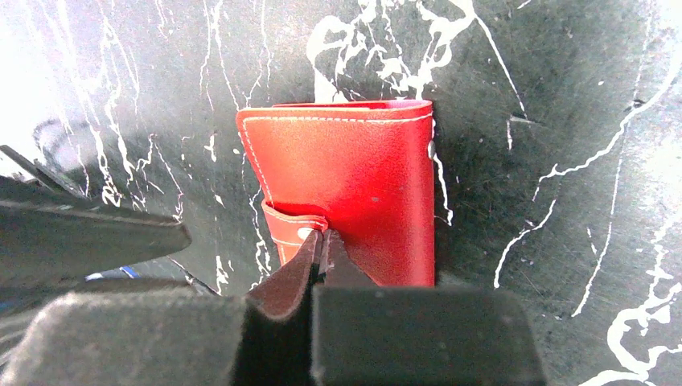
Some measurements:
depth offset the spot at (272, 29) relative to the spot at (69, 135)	-14.7 cm
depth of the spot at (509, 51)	10.1 cm
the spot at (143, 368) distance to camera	2.9 cm
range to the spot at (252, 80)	15.8 cm
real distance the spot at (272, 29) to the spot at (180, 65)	6.7 cm
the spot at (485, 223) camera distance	12.9 cm
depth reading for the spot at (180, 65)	17.8 cm
